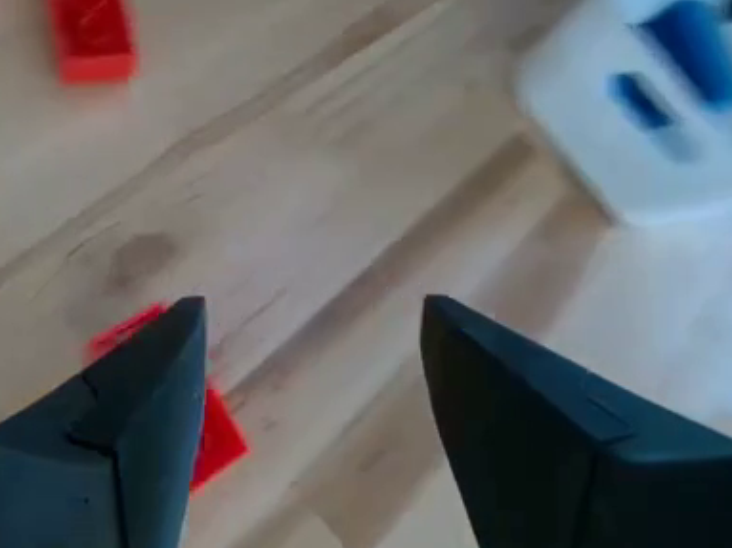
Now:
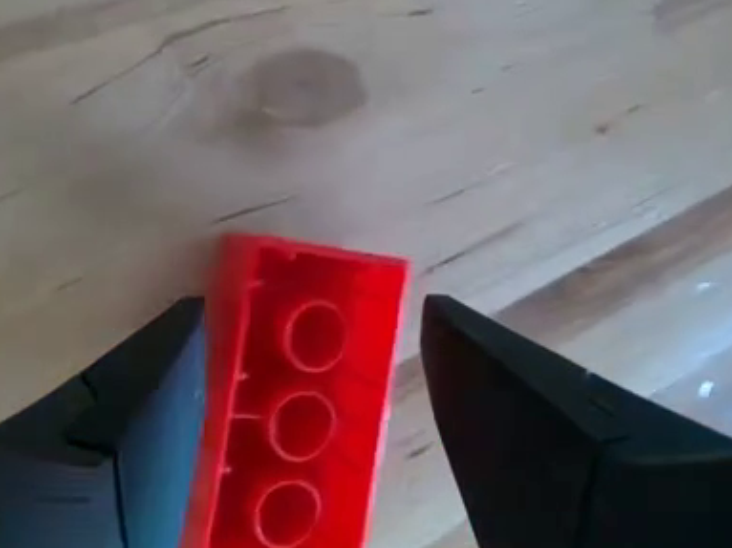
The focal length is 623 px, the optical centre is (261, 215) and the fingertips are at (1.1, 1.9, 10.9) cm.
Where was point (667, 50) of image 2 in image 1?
[345, 168]
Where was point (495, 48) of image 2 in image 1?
[241, 201]
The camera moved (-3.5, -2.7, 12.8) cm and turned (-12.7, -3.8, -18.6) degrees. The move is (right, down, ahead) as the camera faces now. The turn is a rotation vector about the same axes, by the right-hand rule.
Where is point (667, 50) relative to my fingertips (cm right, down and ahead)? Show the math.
Match in image 1: (345, 168)
Lens distortion: small
Corrected for the turn = (345, 168) rotated by (12.7, 3.8, 18.6) degrees = (425, 64)
Shift in x = 425 - 667 = -242 px
Pixels from centre = 425 - 261 = 164 px
Depth = (focal length · move right - pixels from centre · move ahead) / shift = (623 · (-3.5) - 164 · 12.8) / (-242) = (-2180.5 - 2099.2) / (-242) = -4279.7 / (-242) = 17.7 cm
Right of the camera ≈ 11.7 cm
Down from the camera ≈ -4.8 cm
Offset = (right, down, depth) - fingertips = (11.7, -4.8, 17.7) - (1.1, 1.9, 10.9) = (10.6, -6.7, 6.8) cm
Would closing now pinch that exact spot? no
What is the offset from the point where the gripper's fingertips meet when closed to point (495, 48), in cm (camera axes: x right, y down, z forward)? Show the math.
Match in image 1: (241, 201)
Lens distortion: small
Corrected for the turn = (241, 201) rotated by (12.7, 3.8, 18.6) degrees = (310, 63)
Shift in x = 310 - 495 = -185 px
Pixels from centre = 310 - 261 = 49 px
Depth = (focal length · move right - pixels from centre · move ahead) / shift = (623 · (-3.5) - 49 · 12.8) / (-185) = (-2180.5 - 627.2) / (-185) = -2807.7 / (-185) = 15.2 cm
Right of the camera = (x - centre x) · depth / focal length = (495 - 261) · 15.2 / 623 = 5.7 cm
Down from the camera = (y - centre y) · depth / focal length = (48 - 215) · 15.2 / 623 = -4.1 cm
Offset = (right, down, depth) - fingertips = (5.7, -4.1, 15.2) - (1.1, 1.9, 10.9) = (4.6, -6.0, 4.3) cm
Would closing now pinch that exact spot? no
